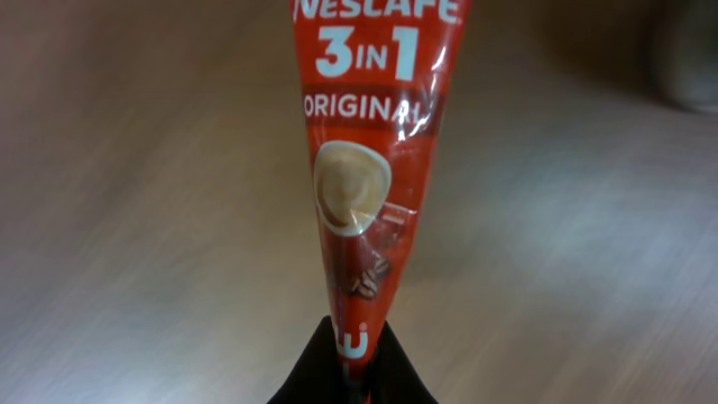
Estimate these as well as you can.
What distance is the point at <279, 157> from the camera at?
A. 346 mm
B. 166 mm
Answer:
B. 166 mm
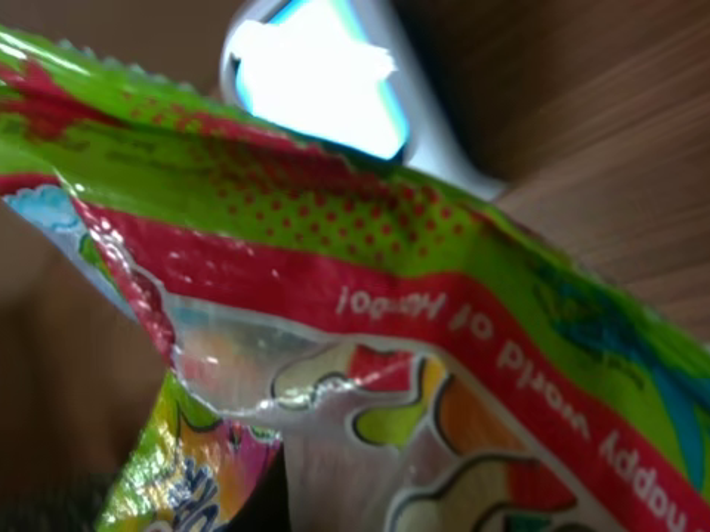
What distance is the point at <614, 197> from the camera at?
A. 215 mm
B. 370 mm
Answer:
A. 215 mm
